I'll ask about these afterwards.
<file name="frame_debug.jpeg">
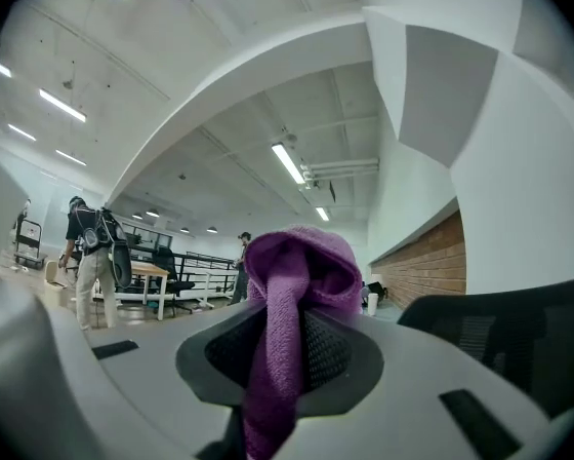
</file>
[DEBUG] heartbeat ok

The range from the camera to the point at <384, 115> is 1.31 metres.
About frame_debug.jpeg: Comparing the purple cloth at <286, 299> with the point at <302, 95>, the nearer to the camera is the purple cloth at <286, 299>.
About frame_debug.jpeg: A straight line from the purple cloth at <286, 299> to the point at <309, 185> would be 3.32 metres long.
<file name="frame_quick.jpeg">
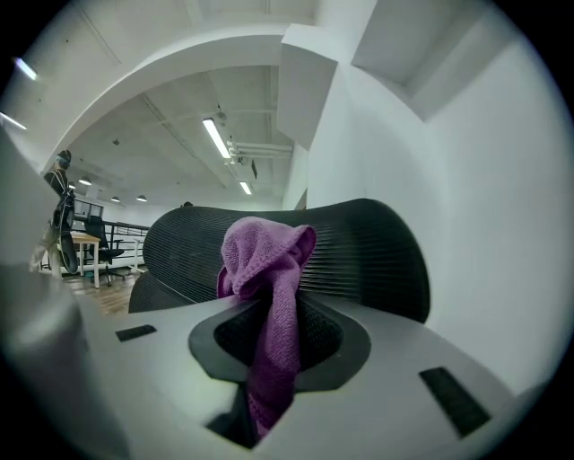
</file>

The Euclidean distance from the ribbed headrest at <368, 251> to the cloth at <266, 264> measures 0.09 metres.
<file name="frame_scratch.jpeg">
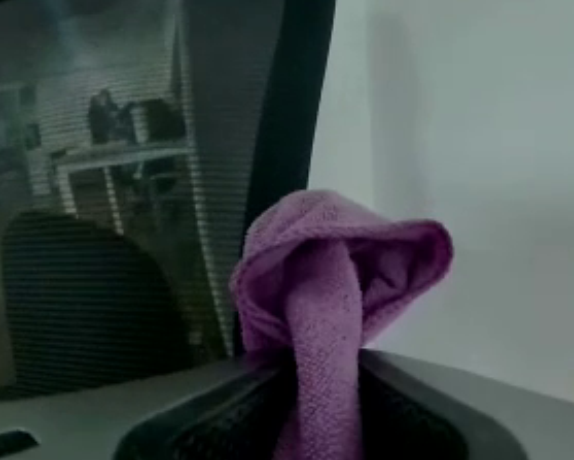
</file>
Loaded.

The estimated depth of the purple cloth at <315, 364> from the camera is 0.09 metres.
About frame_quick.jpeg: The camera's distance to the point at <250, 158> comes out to 3.04 metres.
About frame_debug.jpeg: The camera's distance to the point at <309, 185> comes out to 3.22 metres.
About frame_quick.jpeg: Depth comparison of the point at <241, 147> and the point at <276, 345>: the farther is the point at <241, 147>.
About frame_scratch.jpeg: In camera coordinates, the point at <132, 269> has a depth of 0.19 metres.
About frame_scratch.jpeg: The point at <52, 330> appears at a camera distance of 0.18 metres.
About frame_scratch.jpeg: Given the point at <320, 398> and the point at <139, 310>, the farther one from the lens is the point at <139, 310>.
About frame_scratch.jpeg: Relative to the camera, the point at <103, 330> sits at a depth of 0.18 metres.
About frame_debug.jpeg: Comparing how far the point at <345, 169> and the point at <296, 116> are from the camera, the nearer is the point at <296, 116>.
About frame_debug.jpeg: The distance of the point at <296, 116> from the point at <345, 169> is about 1.18 metres.
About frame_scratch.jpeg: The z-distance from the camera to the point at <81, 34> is 0.21 metres.
